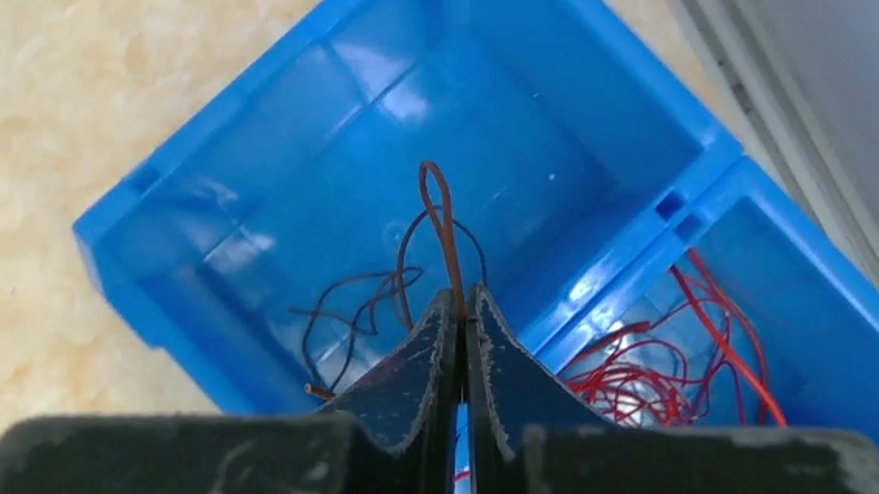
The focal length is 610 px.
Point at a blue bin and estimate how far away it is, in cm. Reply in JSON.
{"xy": [465, 52], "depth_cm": 33.7}
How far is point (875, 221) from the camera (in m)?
0.378
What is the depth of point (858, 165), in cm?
37.5
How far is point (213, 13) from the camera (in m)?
0.338
